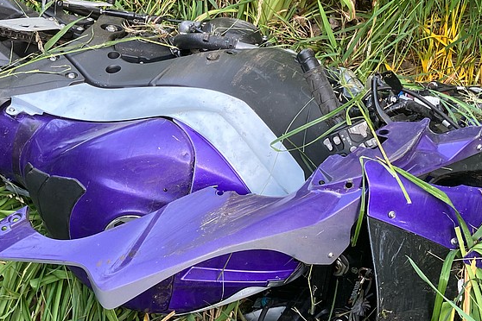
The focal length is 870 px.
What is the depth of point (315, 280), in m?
1.543
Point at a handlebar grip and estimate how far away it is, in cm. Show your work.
Pixel: (318, 81)
Edges: (303, 50), (332, 111)
Size in pixels = √((332 − 303)² + (111 − 50)²) = 68 px
Actual size ≈ 12.8 cm
Distance from the camera = focal length × actual size / size in pixels = 870 × 12.8 / 68 = 163.8 cm
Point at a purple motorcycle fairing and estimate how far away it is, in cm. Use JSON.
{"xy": [268, 217], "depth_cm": 142.9}
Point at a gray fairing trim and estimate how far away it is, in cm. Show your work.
Pixel: (192, 112)
Edges: (12, 98), (303, 173)
Size in pixels = √((303 − 12)² + (173 − 98)²) = 301 px
Actual size ≈ 55.0 cm
Distance from the camera = focal length × actual size / size in pixels = 870 × 55.0 / 301 = 159.0 cm
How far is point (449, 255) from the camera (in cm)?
138.0
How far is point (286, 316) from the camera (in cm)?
164.1
